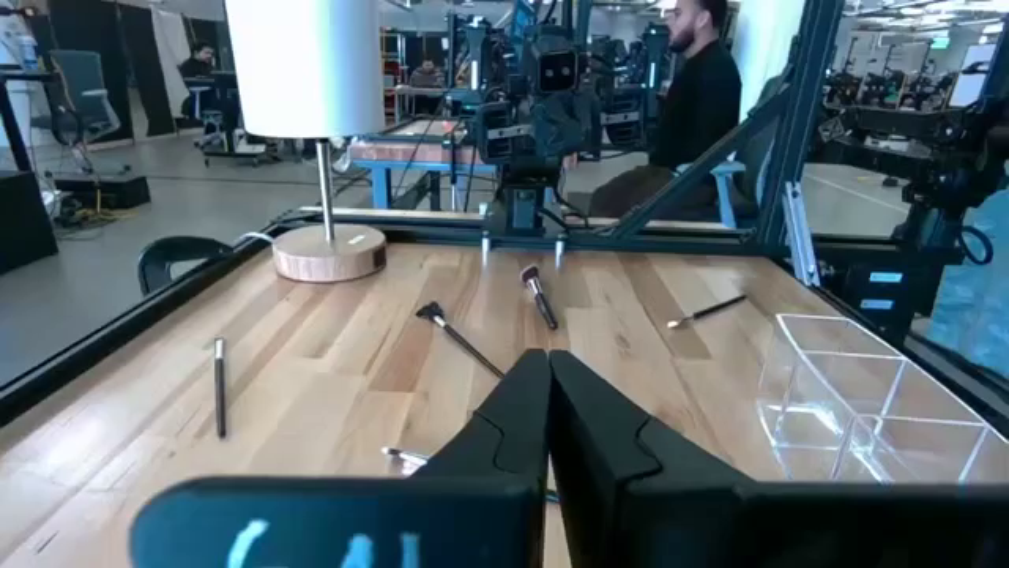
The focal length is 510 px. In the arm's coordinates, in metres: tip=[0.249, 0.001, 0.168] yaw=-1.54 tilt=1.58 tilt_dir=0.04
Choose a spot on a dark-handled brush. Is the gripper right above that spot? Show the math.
Dark-handled brush: pixel (429, 313)
Going straight down, the gripper lands: below the image
Offset right in the image ~ -0.091 m
Offset up in the image ~ 0.397 m
Image right, in the arm's axes = (cos(yaw), sin(yaw)) = (cos(-1.54), sin(-1.54)) = (0.031, -1.000)
Image up, in the arm's axes = (-sin(yaw), cos(yaw)) = (1.000, 0.031)
Move = offset right * image right + offset up * image up = -0.091 * (0.031, -1.000) + 0.397 * (1.000, 0.031) = (0.394, 0.103) m
Target = tip + move = (0.249, 0.001) + (0.394, 0.103) = (0.643, 0.104) m
Length of the move = sqrt(0.394**2 + 0.103**2) = 0.407 m
Lined up (within 0.02 m)? 0.407 >= 0.02, so no
